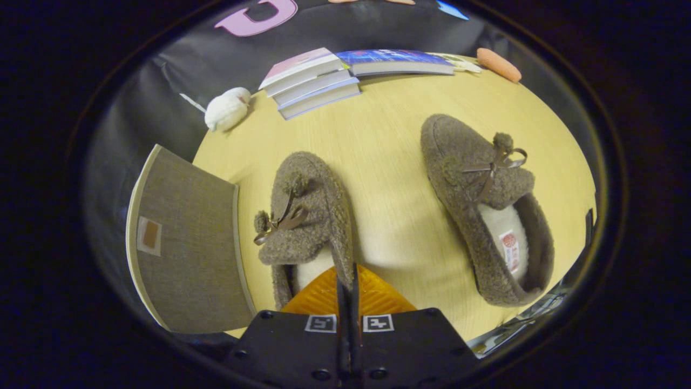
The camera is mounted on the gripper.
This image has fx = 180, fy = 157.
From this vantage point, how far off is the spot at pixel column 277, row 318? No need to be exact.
0.06 m
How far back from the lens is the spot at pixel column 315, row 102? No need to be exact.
0.31 m
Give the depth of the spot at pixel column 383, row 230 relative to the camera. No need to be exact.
0.20 m
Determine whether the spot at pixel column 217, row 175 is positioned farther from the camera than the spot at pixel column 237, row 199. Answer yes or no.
yes
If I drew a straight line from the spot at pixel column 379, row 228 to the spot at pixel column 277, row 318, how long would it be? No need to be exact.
0.16 m
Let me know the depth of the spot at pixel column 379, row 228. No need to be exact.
0.21 m
